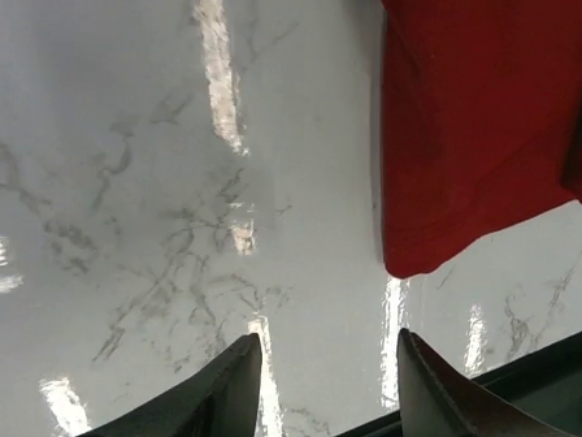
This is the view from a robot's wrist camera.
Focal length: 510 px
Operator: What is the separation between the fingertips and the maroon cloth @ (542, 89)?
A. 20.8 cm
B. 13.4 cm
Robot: B.
